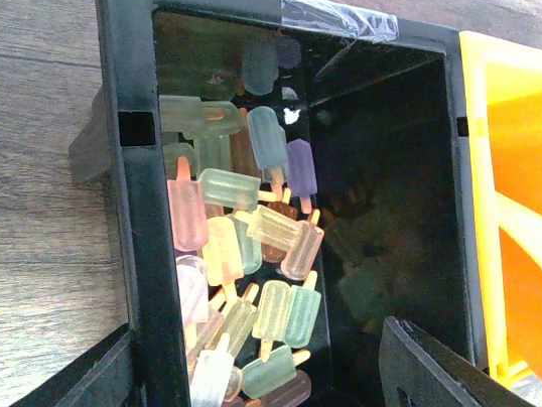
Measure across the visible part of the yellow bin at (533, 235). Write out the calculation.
True size ≈ 13.2 cm
Edge pixels: (521, 45), (521, 376)
Apparent size = 376 - 45 = 331 px
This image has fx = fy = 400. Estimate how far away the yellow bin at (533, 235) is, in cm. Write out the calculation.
Distance from the camera = focal length · true size / apparent size = 400 · 13.2 / 331 = 16.0 cm
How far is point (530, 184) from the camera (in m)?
0.23
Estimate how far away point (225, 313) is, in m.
0.16
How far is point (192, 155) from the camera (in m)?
0.16
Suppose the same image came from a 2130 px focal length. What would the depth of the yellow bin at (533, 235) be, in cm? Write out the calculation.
Distance from the camera = focal length · true size / apparent size = 2130 · 13.2 / 331 = 84.9 cm
